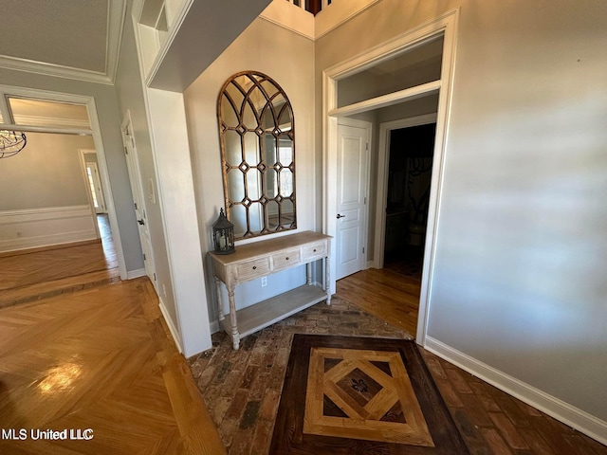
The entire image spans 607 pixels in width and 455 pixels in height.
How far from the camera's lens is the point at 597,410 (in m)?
1.34

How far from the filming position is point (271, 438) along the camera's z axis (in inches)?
54.6

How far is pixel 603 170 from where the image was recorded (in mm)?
1191

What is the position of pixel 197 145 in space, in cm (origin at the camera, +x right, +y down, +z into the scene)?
(-89, -69, 203)

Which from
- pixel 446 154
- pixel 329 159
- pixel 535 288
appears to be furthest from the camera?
pixel 329 159

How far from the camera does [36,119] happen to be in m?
3.54

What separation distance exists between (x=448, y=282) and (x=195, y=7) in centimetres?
215

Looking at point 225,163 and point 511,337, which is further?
point 225,163

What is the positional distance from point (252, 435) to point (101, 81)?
412 cm

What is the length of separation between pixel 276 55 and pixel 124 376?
10.1ft

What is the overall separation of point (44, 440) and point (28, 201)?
573 centimetres

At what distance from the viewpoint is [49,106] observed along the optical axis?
3775mm

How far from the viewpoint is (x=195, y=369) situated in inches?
74.8

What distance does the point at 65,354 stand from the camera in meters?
2.08

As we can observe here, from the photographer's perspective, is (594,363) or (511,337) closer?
(594,363)

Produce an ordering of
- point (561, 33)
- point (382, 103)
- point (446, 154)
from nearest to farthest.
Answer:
point (561, 33), point (446, 154), point (382, 103)

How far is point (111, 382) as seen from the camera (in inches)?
70.5

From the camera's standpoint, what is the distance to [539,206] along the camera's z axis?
1.39 meters

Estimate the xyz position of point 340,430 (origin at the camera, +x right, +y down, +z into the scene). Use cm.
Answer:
(21, 119, 142)

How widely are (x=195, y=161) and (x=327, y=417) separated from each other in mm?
2096

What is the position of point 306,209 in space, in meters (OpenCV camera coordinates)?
(0.04, -0.21, 2.84)

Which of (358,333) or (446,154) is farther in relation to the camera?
(358,333)

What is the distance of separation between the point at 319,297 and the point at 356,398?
3.80ft
